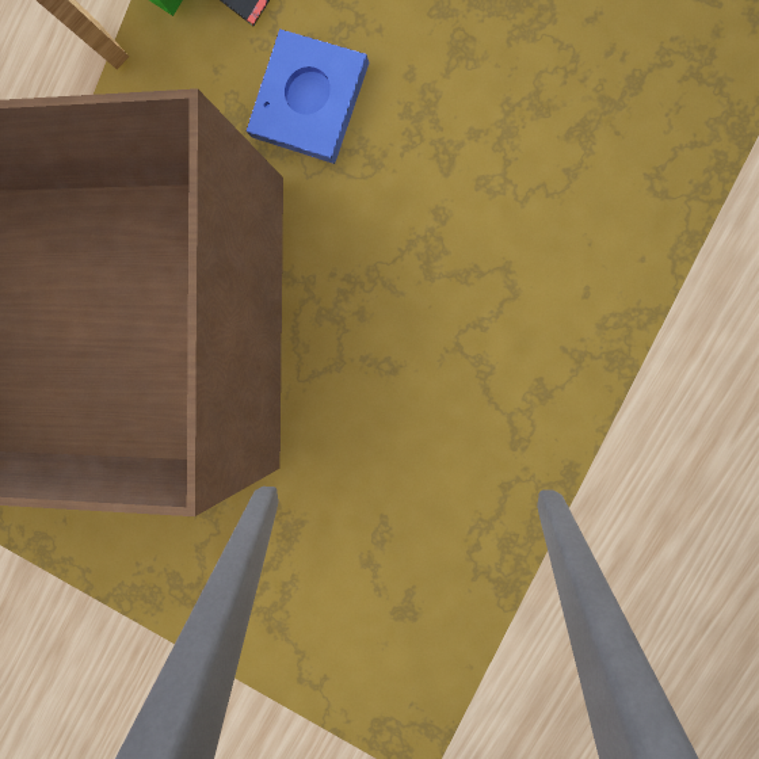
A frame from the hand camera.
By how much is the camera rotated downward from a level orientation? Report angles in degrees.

approximately 82°

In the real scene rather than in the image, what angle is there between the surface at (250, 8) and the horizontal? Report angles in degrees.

approximately 19°

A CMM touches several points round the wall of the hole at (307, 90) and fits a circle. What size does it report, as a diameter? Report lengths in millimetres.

approximately 31 mm

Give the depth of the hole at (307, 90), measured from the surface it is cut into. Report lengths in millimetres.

approximately 7 mm

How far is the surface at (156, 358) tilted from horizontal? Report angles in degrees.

approximately 0°

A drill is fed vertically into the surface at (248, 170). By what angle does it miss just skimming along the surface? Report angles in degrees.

approximately 0°

